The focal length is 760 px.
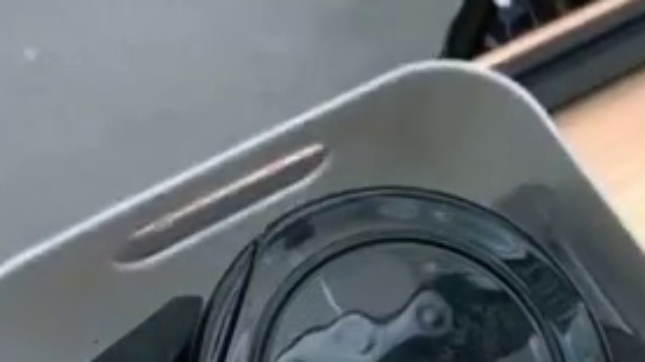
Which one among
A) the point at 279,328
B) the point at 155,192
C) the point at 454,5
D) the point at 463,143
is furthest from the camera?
the point at 454,5

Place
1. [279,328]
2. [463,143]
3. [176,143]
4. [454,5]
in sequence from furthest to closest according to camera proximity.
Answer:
[454,5], [176,143], [463,143], [279,328]

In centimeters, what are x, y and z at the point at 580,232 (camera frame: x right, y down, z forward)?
(5.5, 1.1, 16.3)

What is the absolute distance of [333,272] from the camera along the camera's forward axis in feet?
0.237

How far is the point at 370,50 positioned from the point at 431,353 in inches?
46.63

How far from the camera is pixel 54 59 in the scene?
119.6 cm

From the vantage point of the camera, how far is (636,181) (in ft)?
0.835

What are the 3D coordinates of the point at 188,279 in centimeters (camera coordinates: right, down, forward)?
(-3.5, 2.6, 19.5)

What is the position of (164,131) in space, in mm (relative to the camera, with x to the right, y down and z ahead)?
(-242, -74, 1151)

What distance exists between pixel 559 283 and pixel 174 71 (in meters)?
1.166

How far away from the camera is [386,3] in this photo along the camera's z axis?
1268mm

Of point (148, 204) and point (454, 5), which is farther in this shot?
point (454, 5)

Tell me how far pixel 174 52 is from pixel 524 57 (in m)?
1.024

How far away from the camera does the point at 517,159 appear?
0.572ft

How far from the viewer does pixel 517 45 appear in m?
0.250

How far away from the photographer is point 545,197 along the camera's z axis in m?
0.166

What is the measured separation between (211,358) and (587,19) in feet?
0.720

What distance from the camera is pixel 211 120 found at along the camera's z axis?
1.164 meters

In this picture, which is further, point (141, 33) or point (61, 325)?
point (141, 33)

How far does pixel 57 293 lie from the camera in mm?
161

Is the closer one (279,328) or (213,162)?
(279,328)

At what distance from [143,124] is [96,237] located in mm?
1030
